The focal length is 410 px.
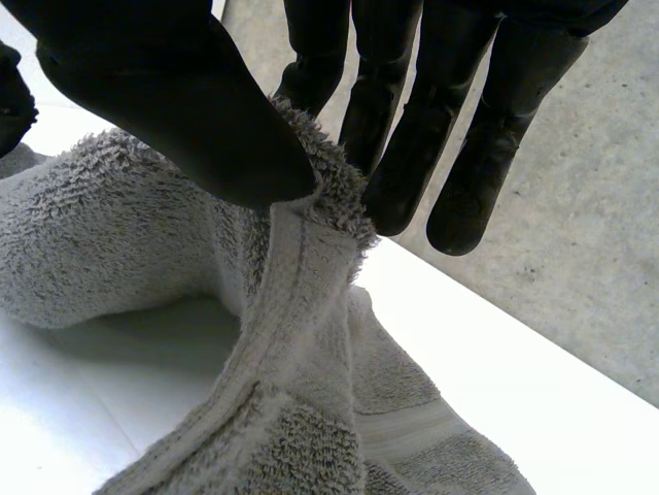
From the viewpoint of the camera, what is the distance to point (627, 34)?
501 mm

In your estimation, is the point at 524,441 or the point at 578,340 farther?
the point at 578,340

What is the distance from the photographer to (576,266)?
1.871ft

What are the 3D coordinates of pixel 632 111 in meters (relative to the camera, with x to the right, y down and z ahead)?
(0.389, -0.167, 0.509)

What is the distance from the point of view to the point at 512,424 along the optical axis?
41.5 cm

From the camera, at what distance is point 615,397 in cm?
52.3

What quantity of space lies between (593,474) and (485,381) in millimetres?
127

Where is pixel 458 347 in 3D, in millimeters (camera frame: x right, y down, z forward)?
(160, 124, 488)

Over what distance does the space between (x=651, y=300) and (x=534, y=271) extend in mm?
141

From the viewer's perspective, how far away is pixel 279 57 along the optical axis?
0.815 metres

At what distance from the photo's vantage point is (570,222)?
56.7 centimetres

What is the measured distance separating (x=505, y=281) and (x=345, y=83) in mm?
438

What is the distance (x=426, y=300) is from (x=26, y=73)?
73.1 cm

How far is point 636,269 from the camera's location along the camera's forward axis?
531mm

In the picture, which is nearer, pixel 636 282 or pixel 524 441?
pixel 524 441

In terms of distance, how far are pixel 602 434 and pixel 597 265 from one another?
221 mm

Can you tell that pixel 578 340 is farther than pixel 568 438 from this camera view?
Yes

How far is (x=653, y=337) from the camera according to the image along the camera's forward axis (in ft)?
1.743

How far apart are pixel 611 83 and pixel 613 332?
33.3cm

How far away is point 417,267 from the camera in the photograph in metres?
0.660

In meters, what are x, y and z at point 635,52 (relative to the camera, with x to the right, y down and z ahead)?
(0.385, -0.238, 0.499)
